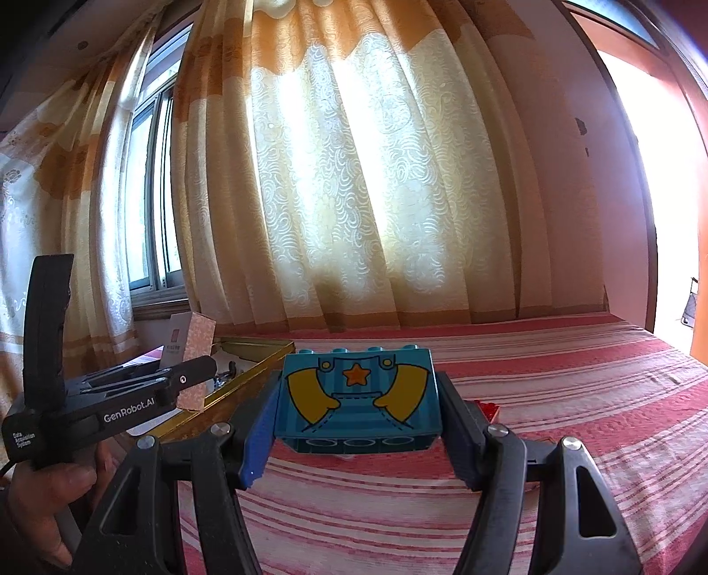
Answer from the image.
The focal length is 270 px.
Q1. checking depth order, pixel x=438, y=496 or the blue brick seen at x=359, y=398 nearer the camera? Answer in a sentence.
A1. Between the blue brick seen at x=359, y=398 and pixel x=438, y=496, the nearer to the camera turns out to be the blue brick seen at x=359, y=398.

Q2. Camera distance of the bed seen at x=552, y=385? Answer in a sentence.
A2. The camera is separated from the bed seen at x=552, y=385 by 0.256m.

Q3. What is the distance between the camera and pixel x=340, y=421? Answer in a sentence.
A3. The range from the camera to pixel x=340, y=421 is 0.092m.

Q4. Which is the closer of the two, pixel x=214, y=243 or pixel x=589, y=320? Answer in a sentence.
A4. Comparing pixel x=214, y=243 and pixel x=589, y=320, the smaller distance from the camera belongs to pixel x=589, y=320.

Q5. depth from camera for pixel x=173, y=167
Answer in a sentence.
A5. By my estimate, pixel x=173, y=167 is 0.591m from the camera.

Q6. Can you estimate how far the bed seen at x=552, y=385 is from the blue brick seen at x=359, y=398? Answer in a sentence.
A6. A straight line from the blue brick seen at x=359, y=398 to the bed seen at x=552, y=385 would be 0.290m long.

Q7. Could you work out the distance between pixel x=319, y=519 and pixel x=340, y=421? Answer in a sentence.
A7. The distance from pixel x=319, y=519 to pixel x=340, y=421 is 0.122m.

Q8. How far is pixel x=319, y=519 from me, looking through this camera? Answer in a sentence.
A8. The camera sees pixel x=319, y=519 at a depth of 0.145m.

